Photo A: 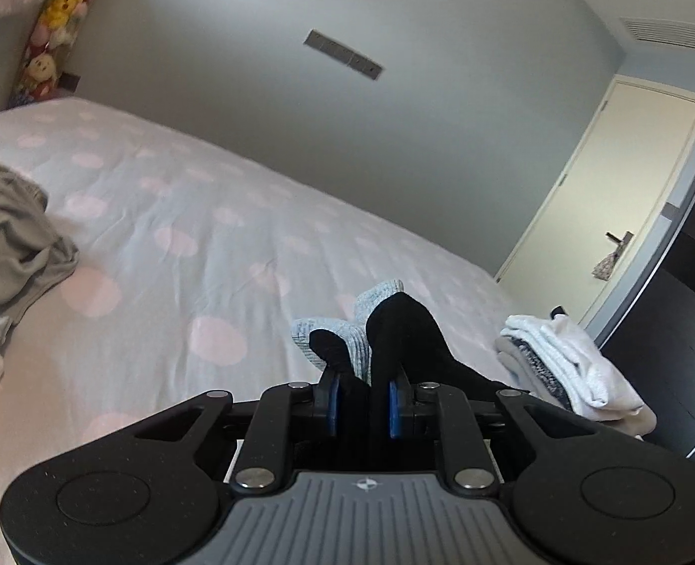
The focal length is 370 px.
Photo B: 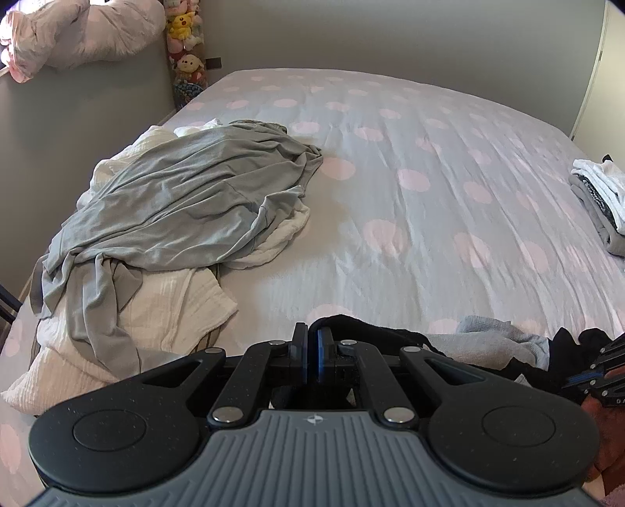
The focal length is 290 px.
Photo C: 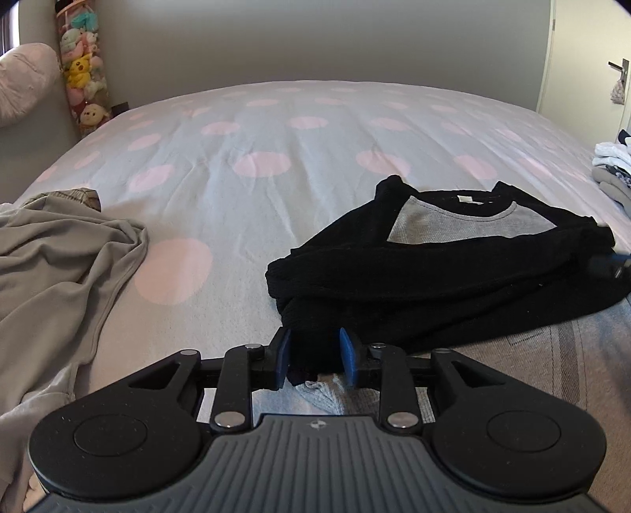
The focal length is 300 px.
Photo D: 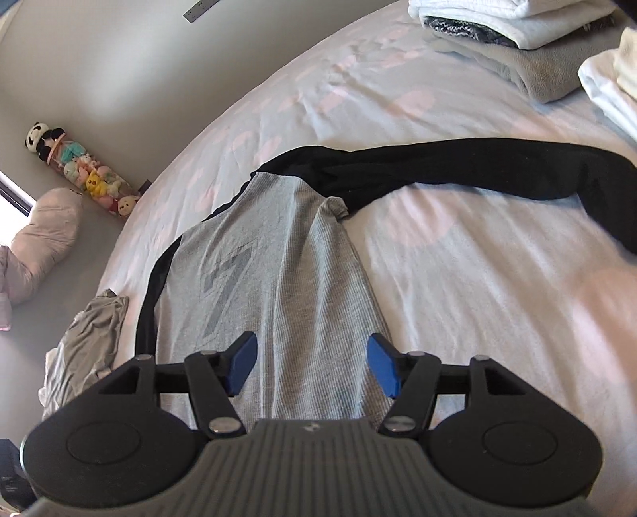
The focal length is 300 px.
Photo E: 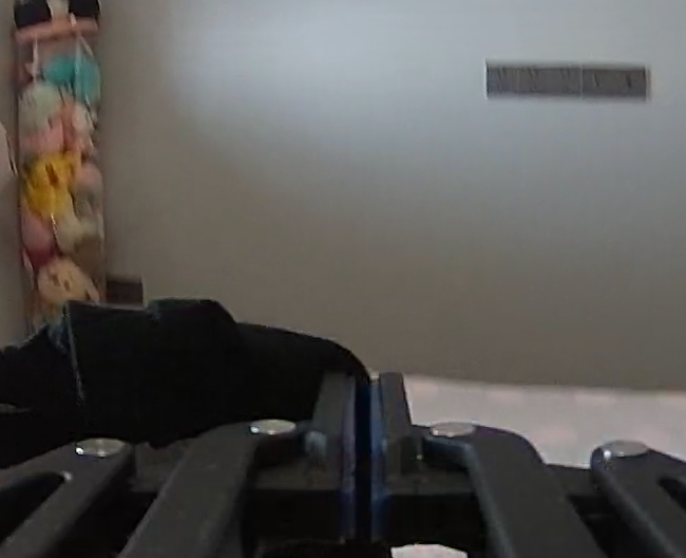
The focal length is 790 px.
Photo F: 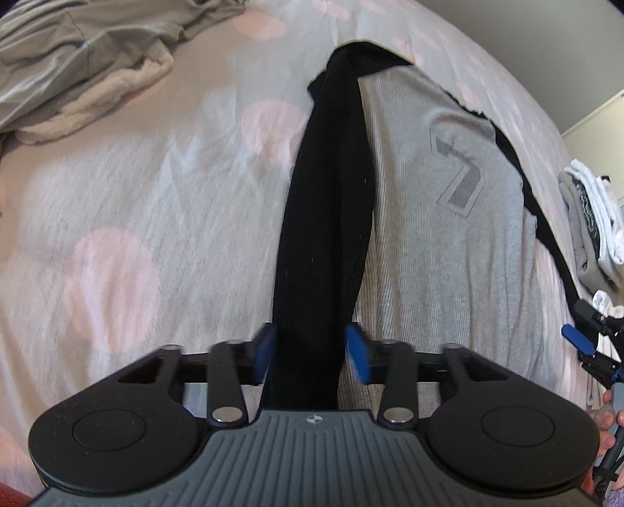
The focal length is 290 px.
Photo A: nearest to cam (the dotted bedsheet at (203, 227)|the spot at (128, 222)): spot at (128, 222)
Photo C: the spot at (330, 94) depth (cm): 65
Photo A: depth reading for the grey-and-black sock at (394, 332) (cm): 14
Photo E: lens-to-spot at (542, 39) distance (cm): 199
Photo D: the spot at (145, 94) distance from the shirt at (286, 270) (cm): 200
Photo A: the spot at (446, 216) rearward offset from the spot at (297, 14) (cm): 77
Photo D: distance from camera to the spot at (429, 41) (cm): 37
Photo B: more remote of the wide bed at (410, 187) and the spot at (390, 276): wide bed at (410, 187)
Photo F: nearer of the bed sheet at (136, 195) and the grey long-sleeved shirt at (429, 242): bed sheet
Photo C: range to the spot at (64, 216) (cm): 19
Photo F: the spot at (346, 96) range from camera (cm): 25
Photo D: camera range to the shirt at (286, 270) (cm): 28
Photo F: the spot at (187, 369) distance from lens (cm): 8
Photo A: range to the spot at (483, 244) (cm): 247
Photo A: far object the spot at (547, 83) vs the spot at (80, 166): spot at (547, 83)
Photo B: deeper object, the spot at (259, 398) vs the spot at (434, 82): spot at (434, 82)
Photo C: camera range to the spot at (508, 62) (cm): 139
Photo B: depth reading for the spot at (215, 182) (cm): 40
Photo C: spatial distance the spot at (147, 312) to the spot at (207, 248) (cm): 7
